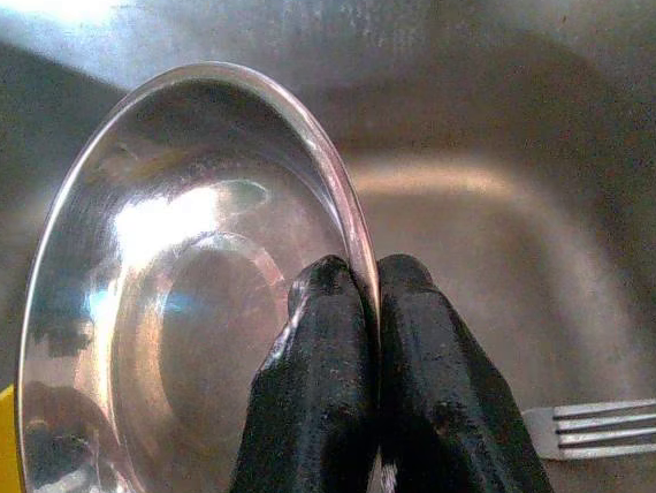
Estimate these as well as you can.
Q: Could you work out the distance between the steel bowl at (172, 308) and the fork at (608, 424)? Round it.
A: 19 centimetres
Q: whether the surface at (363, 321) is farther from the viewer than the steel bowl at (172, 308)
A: no
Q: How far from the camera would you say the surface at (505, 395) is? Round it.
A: 6 centimetres
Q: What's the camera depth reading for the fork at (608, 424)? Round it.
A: 20 centimetres
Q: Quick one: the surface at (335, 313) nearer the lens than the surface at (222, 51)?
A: yes
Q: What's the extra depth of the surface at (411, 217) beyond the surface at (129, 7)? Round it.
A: 7 centimetres
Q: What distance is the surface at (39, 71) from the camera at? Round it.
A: 25 centimetres
